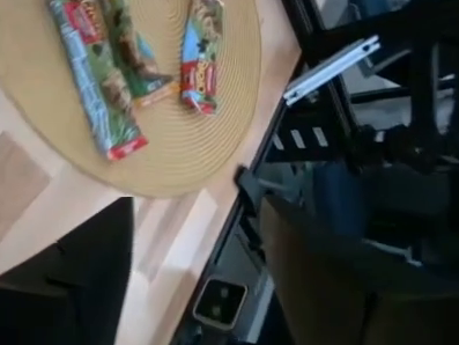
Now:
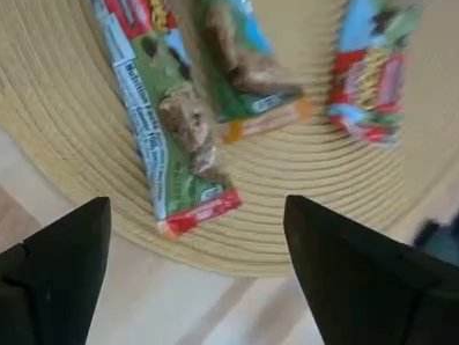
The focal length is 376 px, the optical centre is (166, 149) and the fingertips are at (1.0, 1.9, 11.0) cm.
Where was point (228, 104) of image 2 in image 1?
[133, 86]
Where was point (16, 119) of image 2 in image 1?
[17, 91]
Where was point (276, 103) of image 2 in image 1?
[159, 85]
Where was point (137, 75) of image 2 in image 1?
[87, 66]
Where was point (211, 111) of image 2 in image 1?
[128, 87]
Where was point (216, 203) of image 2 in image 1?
[135, 143]
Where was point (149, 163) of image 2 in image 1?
[95, 120]
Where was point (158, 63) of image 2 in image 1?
[102, 58]
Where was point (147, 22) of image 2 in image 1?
[95, 36]
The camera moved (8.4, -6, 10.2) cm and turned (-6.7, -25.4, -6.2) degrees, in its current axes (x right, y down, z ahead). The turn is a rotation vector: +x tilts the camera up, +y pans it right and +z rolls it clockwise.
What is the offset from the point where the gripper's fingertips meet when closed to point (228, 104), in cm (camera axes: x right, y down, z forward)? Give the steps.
Same point in image 1: (133, 86)
Lens distortion: small
Without the rotation = (133, 86) rotated by (6.7, 25.4, 6.2) degrees = (318, 39)
Shift in x = 318 − 228 = 90 px
Pixels from centre = 318 − 166 = 152 px
Depth = (focal length × move right − pixels from centre × move ahead) / shift = (376 × 8.4 − 152 × 10.2) / 90 = (3158.4 − 1550.4) / 90 = 1608 / 90 = 17.9 cm
Right of the camera = (x − centre x) × depth / focal length = (228 − 166) × 17.9 / 376 = 3.0 cm
Down from the camera = (y − centre y) × depth / focal length = (104 − 149) × 17.9 / 376 = -2.1 cm
Offset = (right, down, depth) − fingertips = (3.0, -2.1, 17.9) − (1.0, 1.9, 11.0) = (2.0, -4.0, 6.9) cm
Would the fingertips close on that exact spot? no
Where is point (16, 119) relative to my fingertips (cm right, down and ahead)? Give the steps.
Same point in image 1: (17, 91)
Lens distortion: small
Without the rotation = (17, 91) rotated by (6.7, 25.4, 6.2) degrees = (198, 43)
Shift in x = 198 − 16 = 182 px
Pixels from centre = 198 − 166 = 32 px
Depth = (focal length × move right − pixels from centre × move ahead) / shift = (376 × 8.4 − 32 × 10.2) / 182 = (3158.4 − 326.4) / 182 = 2832 / 182 = 15.6 cm
Right of the camera = (x − centre x) × depth / focal length = (16 − 166) × 15.6 / 376 = -6.2 cm
Down from the camera = (y − centre y) × depth / focal length = (119 − 149) × 15.6 / 376 = -1.2 cm
Offset = (right, down, depth) − fingertips = (-6.2, -1.2, 15.6) − (1.0, 1.9, 11.0) = (-7.2, -3.1, 4.6) cm
Would the fingertips close on that exact spot? no
